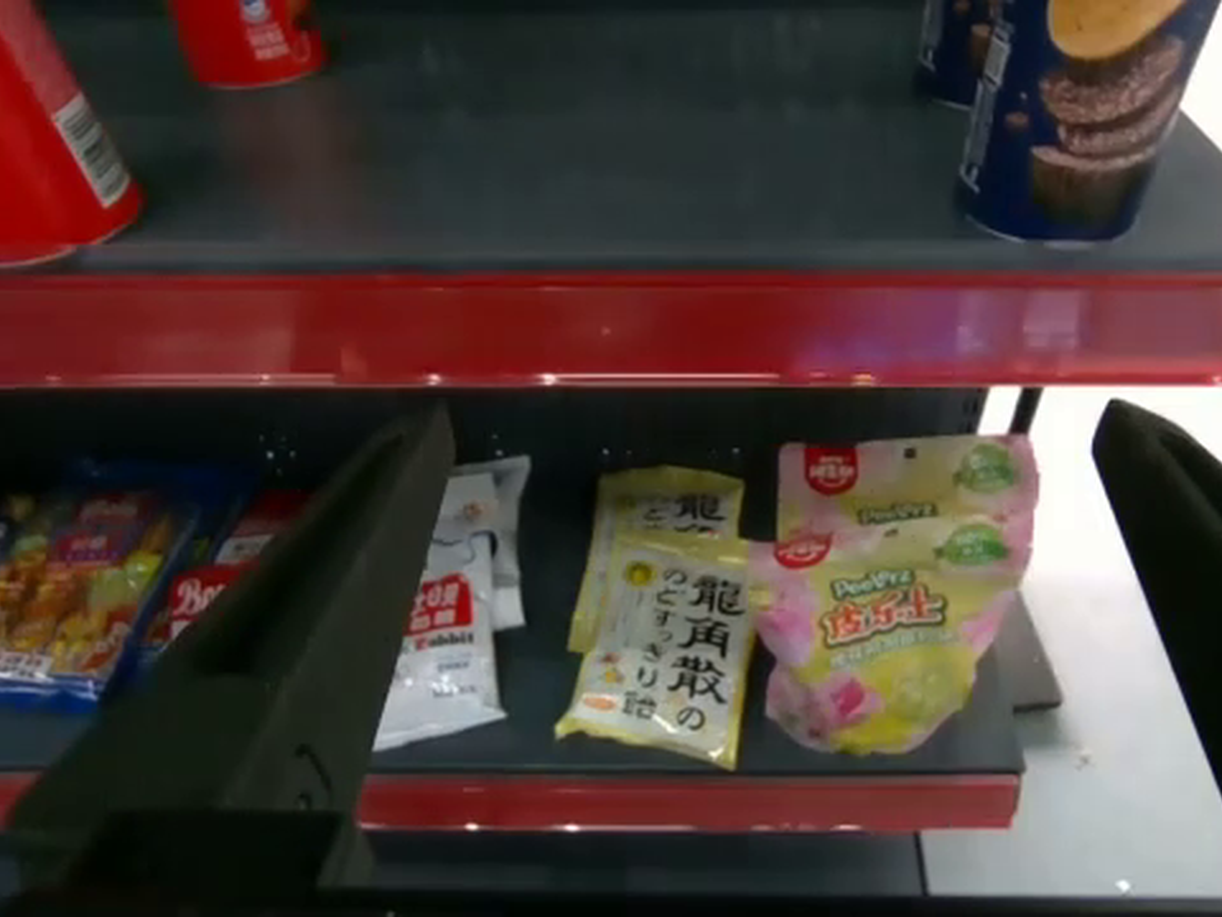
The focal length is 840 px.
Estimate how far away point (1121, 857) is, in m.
1.099
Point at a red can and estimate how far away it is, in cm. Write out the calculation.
Position in the image: (253, 42)
Endpoints: (182, 44), (322, 44)
Apparent size = 322 − 182 = 140 px
True size ≈ 6.6 cm
Distance = focal length × true size ÷ apparent size = 840 × 6.6 ÷ 140 = 39.6 cm
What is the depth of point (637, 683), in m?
0.620
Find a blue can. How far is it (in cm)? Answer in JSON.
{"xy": [953, 59], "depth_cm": 37.5}
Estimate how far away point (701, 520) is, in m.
0.731
